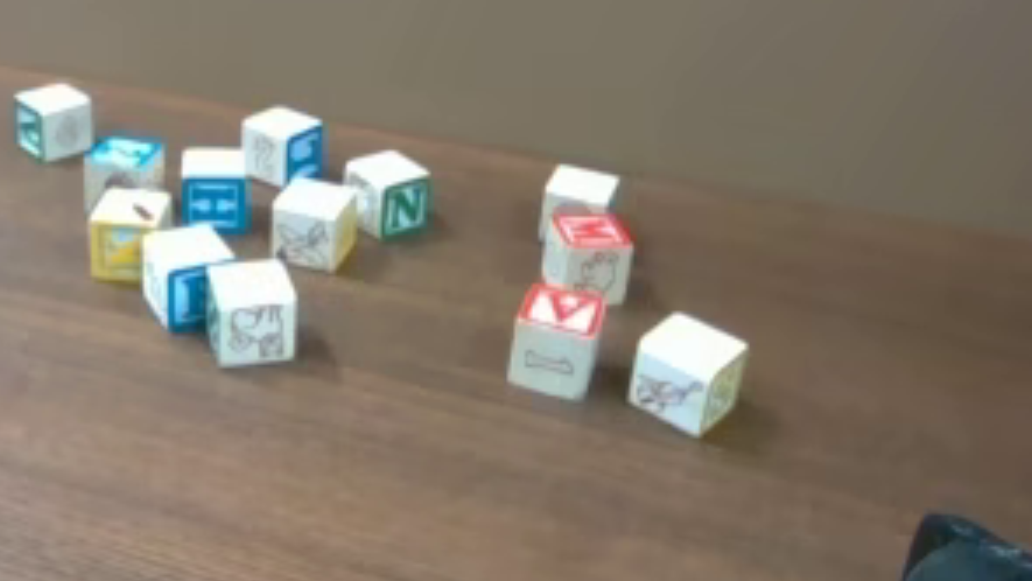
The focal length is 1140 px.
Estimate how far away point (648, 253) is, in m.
0.544
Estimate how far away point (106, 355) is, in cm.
44.7
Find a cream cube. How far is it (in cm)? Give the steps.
Position in the image: (687, 379)
Opposite edges: (638, 348), (735, 397)
Apparent size = √((735 − 638)² + (397 − 348)²) = 109 px
Physical size ≈ 4.0 cm
Depth = focal length × physical size / apparent size = 1140 × 4.0 / 109 = 41.8 cm
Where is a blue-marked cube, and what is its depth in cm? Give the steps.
Position in the image: (190, 250)
Opposite edges: (159, 317), (201, 224)
Apparent size = √((201 − 159)² + (317 − 224)²) = 102 px
Physical size ≈ 4.3 cm
Depth = focal length × physical size / apparent size = 1140 × 4.3 / 102 = 48.1 cm
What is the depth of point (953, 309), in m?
0.512
